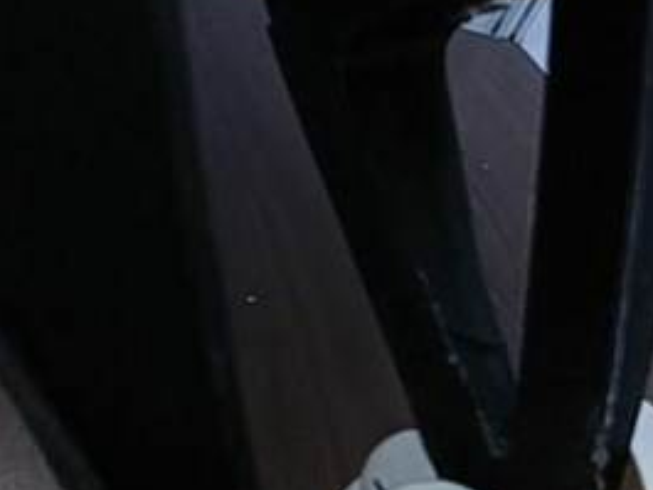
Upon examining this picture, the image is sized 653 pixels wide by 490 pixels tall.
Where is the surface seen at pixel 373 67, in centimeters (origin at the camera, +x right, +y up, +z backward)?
(0.5, 2.0, -9.4)

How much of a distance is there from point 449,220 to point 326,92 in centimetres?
2.0

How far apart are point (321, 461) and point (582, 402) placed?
0.279m

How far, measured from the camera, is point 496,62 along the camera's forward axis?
0.769m

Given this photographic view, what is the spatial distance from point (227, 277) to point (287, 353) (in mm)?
49

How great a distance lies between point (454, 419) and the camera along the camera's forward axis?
0.276ft

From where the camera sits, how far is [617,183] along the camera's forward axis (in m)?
0.059

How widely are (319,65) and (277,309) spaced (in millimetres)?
301

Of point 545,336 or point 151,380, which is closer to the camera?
point 151,380

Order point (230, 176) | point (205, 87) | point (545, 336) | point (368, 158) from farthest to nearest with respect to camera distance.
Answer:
1. point (205, 87)
2. point (230, 176)
3. point (368, 158)
4. point (545, 336)

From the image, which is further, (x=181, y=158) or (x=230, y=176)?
(x=230, y=176)

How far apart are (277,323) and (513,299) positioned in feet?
0.532

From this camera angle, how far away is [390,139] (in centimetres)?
9.2

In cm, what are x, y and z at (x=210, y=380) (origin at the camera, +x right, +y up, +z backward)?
(-0.6, -0.7, -4.3)

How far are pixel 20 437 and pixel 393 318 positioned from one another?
0.235m

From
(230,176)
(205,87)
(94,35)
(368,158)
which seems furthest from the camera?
(205,87)

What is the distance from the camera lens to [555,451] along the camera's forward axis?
0.227 feet

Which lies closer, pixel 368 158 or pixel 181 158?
pixel 181 158

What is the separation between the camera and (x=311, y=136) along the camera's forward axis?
0.098m

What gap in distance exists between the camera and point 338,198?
0.311ft

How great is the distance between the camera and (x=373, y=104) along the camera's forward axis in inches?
3.67

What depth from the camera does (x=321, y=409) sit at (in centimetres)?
35.5

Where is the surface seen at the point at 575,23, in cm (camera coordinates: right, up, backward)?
(1.8, 1.7, -5.9)
